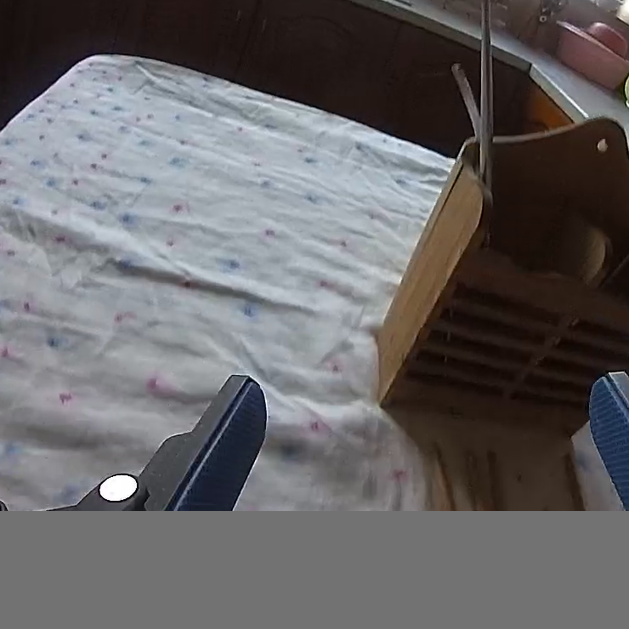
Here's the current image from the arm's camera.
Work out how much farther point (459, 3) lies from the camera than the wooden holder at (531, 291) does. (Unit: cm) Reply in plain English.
119.5 cm.
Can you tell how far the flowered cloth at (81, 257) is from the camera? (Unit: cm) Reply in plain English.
Roughly 29.7 cm.
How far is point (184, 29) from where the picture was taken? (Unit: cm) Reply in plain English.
Looks like 117.9 cm.
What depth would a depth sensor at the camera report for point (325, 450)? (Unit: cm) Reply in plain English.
The camera is 24.7 cm from point (325, 450).
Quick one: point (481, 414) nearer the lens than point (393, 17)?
Yes.
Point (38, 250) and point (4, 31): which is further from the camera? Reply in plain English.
My answer is point (4, 31).
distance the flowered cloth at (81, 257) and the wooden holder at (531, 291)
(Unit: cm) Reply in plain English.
I get 25.4 cm.
